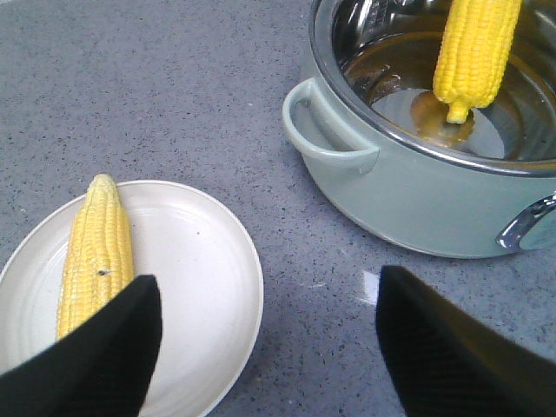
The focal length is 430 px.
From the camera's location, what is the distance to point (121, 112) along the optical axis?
0.44 meters

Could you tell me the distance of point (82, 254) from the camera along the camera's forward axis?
30.4cm

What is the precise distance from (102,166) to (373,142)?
0.26 metres

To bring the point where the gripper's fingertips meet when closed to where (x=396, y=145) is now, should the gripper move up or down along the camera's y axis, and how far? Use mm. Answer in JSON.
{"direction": "up", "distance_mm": 57}

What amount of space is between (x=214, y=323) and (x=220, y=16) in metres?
0.37

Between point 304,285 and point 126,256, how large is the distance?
0.454ft

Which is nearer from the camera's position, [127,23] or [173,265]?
[173,265]

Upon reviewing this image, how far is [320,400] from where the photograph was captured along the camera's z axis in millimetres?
302

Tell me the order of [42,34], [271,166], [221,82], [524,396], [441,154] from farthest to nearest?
[42,34] > [221,82] > [271,166] > [441,154] > [524,396]

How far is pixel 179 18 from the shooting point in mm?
519

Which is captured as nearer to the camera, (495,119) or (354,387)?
(354,387)

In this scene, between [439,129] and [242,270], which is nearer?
[242,270]

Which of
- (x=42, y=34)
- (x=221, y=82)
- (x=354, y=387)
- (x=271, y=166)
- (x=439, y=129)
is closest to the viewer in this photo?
(x=354, y=387)

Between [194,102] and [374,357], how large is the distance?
11.62 inches

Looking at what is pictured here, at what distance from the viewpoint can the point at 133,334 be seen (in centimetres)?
9.7

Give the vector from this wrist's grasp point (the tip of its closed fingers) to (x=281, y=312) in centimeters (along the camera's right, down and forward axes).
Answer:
(1.1, 6.4, 21.3)

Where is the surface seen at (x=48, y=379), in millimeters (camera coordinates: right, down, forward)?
(-36, 31, 71)

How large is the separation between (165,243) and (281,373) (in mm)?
136

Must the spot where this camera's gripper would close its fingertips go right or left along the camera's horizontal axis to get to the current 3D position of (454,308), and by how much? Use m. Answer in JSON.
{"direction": "right", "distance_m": 0.040}

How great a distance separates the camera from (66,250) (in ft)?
1.13

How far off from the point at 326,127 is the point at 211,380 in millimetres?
189

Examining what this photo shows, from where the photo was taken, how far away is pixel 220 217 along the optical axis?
0.35 m

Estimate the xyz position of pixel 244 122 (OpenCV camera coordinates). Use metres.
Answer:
(-0.024, -0.069, 0.433)

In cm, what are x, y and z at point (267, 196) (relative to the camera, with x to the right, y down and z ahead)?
(-0.1, 0.6, 38.8)

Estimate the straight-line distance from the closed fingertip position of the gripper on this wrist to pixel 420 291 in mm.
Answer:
41

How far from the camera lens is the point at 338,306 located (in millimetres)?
336

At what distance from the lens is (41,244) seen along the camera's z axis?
34.0cm
